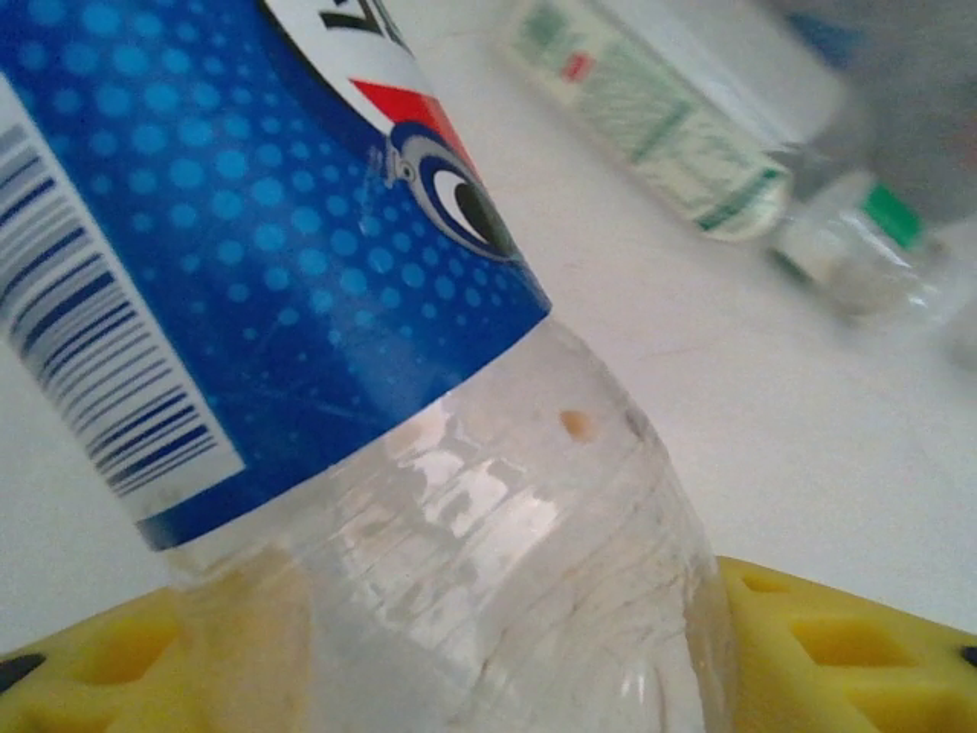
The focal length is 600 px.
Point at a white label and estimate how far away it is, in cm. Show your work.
Position in the image: (632, 100)
Opposite edges: (612, 152), (680, 77)
Apparent size = √((680 − 612)² + (152 − 77)²) = 101 px
Physical size ≈ 3.4 cm
Depth = focal length × physical size ÷ apparent size = 600 × 3.4 ÷ 101 = 20.2 cm
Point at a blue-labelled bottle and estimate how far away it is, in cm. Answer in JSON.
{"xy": [422, 523], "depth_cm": 7.4}
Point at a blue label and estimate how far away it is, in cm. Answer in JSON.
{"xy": [296, 217], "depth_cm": 6.8}
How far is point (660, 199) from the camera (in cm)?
24.7
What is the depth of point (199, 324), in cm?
6.6
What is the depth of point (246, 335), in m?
0.066
